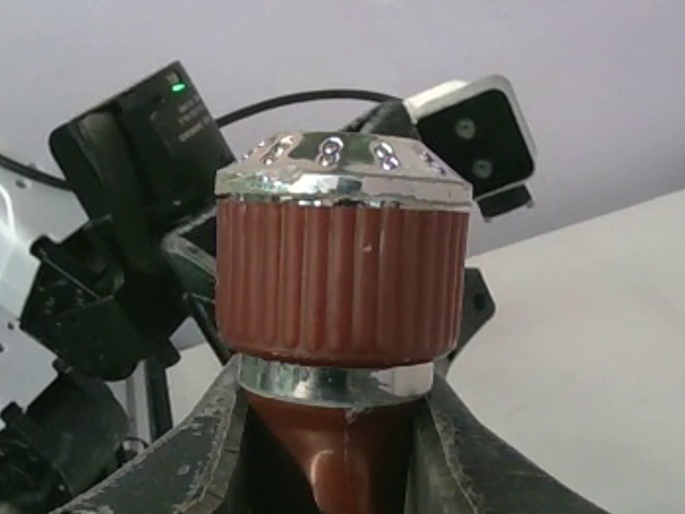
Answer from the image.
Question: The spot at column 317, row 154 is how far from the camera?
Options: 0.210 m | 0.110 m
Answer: 0.110 m

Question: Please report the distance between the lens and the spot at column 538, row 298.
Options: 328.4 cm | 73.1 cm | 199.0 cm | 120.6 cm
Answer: 73.1 cm

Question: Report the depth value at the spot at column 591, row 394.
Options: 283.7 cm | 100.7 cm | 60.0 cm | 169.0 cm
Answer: 60.0 cm

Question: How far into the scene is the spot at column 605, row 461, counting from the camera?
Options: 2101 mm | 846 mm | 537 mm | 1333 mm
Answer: 537 mm

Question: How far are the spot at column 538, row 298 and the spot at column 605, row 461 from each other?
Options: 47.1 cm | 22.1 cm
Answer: 22.1 cm

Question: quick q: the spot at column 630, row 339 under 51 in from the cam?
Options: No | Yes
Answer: Yes

